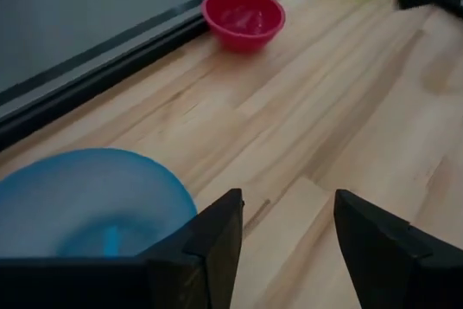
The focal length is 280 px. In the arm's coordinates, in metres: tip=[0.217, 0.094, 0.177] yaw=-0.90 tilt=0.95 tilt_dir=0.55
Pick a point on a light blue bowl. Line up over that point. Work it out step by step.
Light blue bowl: at (85, 201)
Where the gripper would land: (248, 286)
Gap right in the picture ≈ -0.166 m
Gap up in the picture ≈ 0.072 m
Picture right, in the arm's axes = (cos(yaw), sin(yaw)) = (cos(-0.90), sin(-0.90)) = (0.622, -0.783)
Picture up, in the arm's axes = (-sin(yaw), cos(yaw)) = (0.783, 0.622)
Move = gap right × picture right + gap up × picture up = -0.166 × (0.622, -0.783) + 0.072 × (0.783, 0.622) = (-0.047, 0.175) m
Goal = tip + move = (0.217, 0.094) + (-0.047, 0.175) = (0.170, 0.269) m
Length of the move = √((-0.047)² + 0.175²) = 0.181 m
Lined up before moving (within 0.02 m)? 0.181 ≥ 0.02, so no
